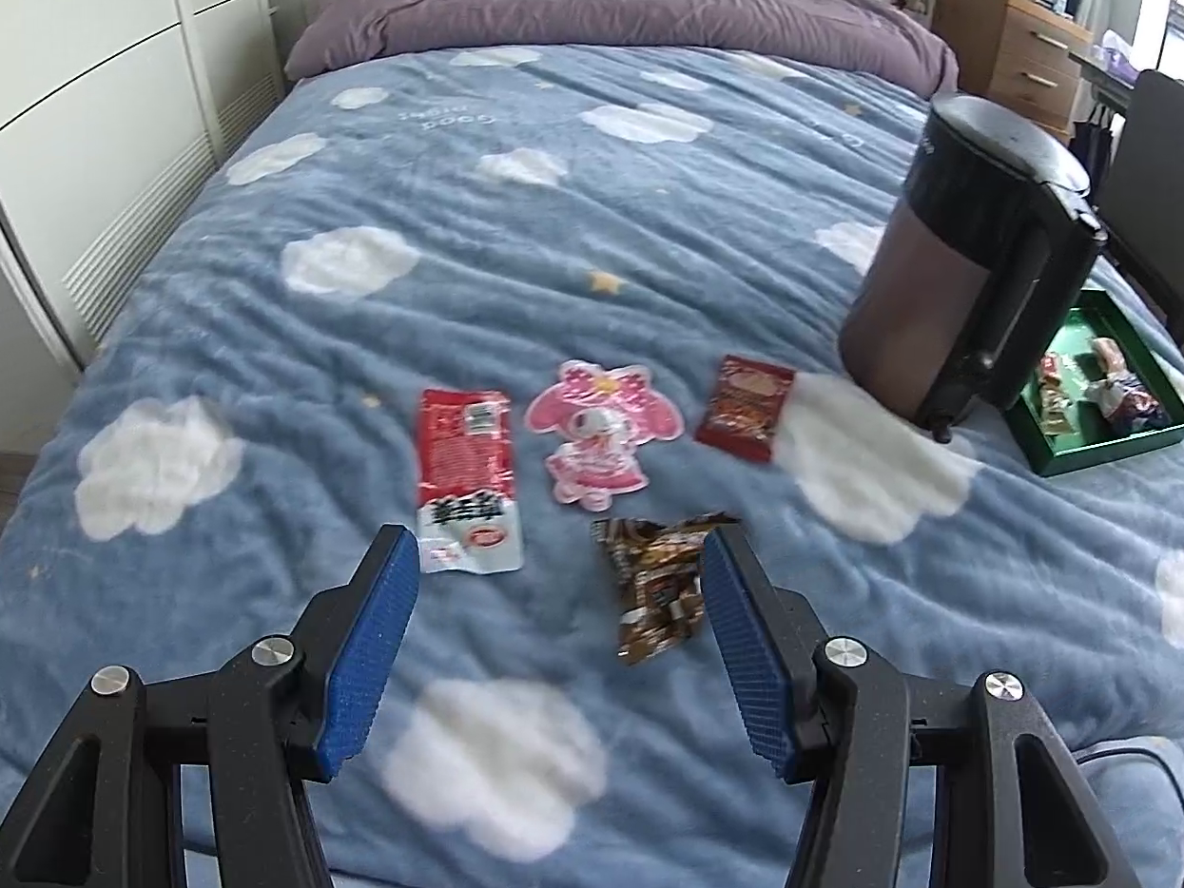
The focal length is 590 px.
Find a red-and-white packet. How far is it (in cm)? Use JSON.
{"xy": [467, 480], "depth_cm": 37.5}
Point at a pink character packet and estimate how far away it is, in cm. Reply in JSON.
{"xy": [597, 431], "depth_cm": 39.1}
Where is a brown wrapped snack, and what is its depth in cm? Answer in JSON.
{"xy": [653, 582], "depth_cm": 30.8}
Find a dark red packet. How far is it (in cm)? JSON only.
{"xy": [744, 406], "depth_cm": 40.5}
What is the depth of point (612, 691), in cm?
28.9
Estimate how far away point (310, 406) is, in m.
0.424
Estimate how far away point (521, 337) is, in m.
0.461
